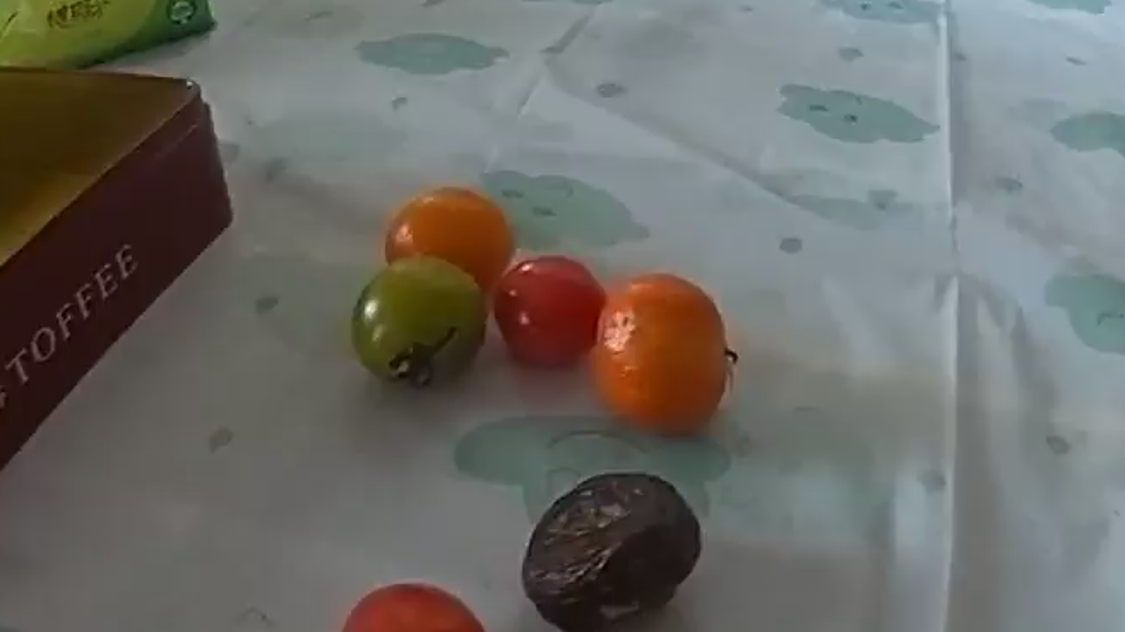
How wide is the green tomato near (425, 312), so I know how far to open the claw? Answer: roughly 3.5 centimetres
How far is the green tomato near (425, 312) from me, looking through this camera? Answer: roughly 26.7 centimetres
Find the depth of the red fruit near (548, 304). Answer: roughly 28.2 centimetres
